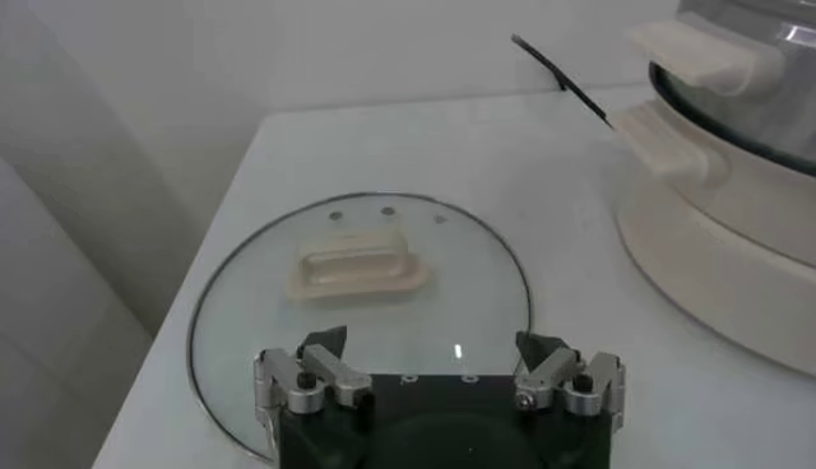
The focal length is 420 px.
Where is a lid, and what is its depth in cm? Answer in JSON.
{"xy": [386, 264], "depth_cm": 33.1}
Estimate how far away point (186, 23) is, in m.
0.545
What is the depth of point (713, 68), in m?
0.222
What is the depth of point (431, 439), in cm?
13.3
